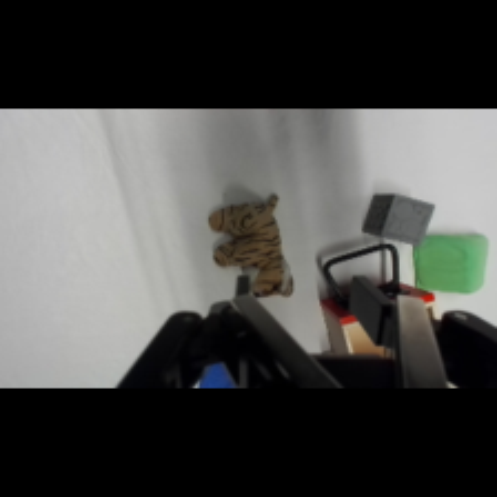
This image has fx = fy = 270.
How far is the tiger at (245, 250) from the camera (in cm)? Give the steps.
True span ≈ 9.0 cm
Opposite edges: (213, 256), (281, 245)
Apparent span = √((281 − 213)² + (256 − 245)²) = 69 px
Depth = focal length × true span ÷ apparent span = 270 × 9.0 ÷ 69 = 35.2 cm
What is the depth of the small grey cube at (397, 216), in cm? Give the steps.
True span ≈ 5.5 cm
Opposite edges: (392, 238), (404, 195)
Apparent span = √((404 − 392)² + (238 − 195)²) = 45 px
Depth = focal length × true span ÷ apparent span = 270 × 5.5 ÷ 45 = 33.0 cm
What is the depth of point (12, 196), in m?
0.359
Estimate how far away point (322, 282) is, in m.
0.402
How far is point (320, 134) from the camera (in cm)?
36.5
